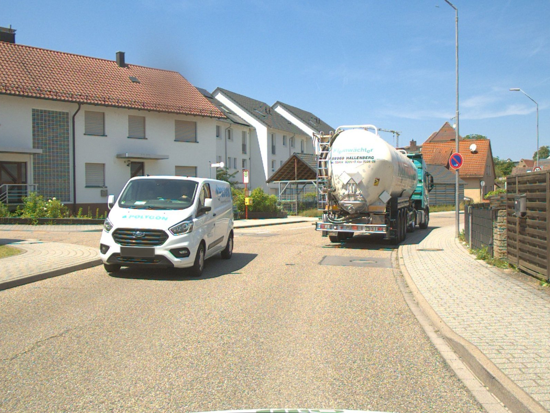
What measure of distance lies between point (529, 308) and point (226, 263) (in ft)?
24.5

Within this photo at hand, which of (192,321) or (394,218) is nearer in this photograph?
(192,321)

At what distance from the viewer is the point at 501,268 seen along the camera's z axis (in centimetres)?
1149

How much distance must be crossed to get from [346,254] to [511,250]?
5.14 meters

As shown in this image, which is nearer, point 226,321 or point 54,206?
point 226,321

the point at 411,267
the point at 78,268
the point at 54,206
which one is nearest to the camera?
the point at 78,268

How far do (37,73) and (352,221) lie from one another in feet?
68.7

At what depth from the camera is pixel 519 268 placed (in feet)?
36.5

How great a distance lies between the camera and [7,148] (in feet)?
87.0

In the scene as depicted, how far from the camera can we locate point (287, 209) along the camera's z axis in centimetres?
4334

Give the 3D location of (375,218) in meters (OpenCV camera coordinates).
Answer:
(3.19, 0.35, 17.74)

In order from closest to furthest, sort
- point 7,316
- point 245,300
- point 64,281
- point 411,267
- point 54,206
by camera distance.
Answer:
point 7,316, point 245,300, point 64,281, point 411,267, point 54,206

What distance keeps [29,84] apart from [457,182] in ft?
162

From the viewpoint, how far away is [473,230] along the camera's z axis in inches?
642

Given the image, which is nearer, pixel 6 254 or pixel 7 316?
pixel 7 316

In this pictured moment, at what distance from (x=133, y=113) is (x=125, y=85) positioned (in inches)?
85.9

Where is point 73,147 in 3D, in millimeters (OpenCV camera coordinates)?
(-11001, -3083, 30140)

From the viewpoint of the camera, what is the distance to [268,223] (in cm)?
3168

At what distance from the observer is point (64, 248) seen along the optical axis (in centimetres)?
1439

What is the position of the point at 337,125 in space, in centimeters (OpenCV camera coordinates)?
(208, -256, 1839)

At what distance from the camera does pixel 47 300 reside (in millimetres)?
8107

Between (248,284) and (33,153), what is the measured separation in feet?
69.5

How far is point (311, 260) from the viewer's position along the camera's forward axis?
14.2 metres
